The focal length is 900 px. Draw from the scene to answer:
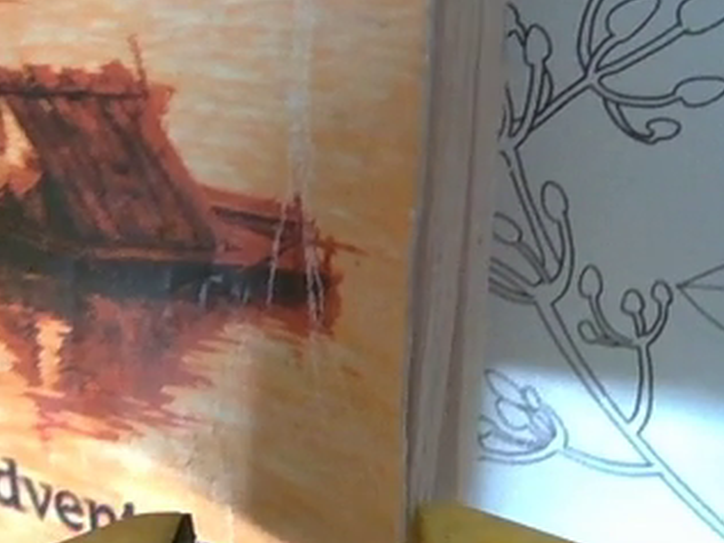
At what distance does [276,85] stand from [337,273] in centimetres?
1.9

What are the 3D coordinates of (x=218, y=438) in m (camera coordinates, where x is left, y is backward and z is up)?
(0.016, -0.101, -0.019)

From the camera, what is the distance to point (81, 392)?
106 millimetres

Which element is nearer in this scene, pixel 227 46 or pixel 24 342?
pixel 227 46

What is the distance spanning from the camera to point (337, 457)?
0.096m

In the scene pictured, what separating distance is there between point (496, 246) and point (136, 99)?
46 mm

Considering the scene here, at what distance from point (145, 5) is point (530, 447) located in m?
0.073

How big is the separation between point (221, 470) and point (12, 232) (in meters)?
0.036

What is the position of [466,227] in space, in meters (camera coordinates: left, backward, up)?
(-0.011, -0.100, 0.005)

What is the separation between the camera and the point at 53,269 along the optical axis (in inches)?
3.96

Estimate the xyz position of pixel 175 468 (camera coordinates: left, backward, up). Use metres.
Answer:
(0.022, -0.104, -0.023)

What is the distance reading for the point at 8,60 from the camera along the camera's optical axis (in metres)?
0.093

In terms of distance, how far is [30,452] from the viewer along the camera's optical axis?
11.2 cm

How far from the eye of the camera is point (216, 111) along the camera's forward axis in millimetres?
87

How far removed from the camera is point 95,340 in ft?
0.335

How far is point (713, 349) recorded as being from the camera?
0.351 ft

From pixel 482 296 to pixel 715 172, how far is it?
2.9 cm

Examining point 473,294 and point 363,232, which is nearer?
point 363,232

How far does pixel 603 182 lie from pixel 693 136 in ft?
0.035

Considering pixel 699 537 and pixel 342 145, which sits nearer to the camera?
pixel 342 145

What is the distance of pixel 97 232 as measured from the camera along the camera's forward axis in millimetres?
97
